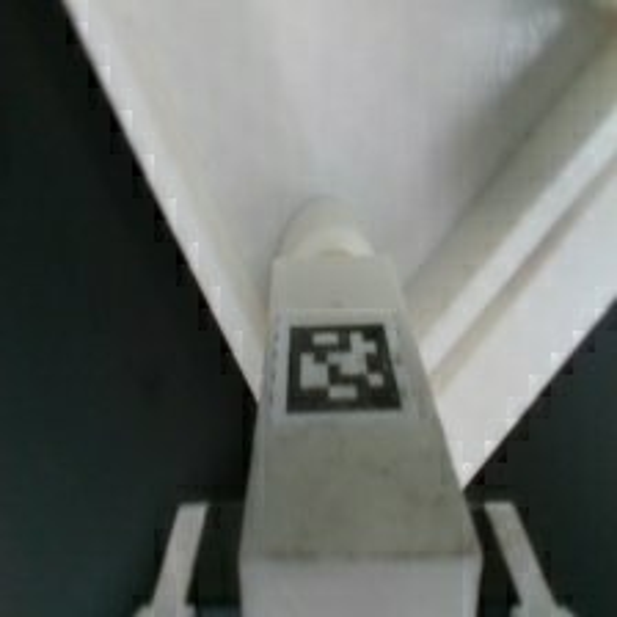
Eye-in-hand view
### What's the depth of pixel (213,218) in this frame? Give it in m. No need to be exact.
0.13

### What's the depth of pixel (472,381) in this frame? Give it in m. No need to be exact.
0.13

### What's the depth of pixel (298,207) in this frame? Give it in m. No need to be exact.
0.15

### What's the depth of pixel (95,530) in this frame? Give it in m. No need to be exact.
0.16

### What's the depth of pixel (144,128) in this frame? Give it in m. No need to be exact.
0.11

### What's the depth of pixel (199,89) in this frame? Give it in m. No need to be exact.
0.14

### Estimate depth: pixel (389,111). Give it in m. No need to be exact.
0.14

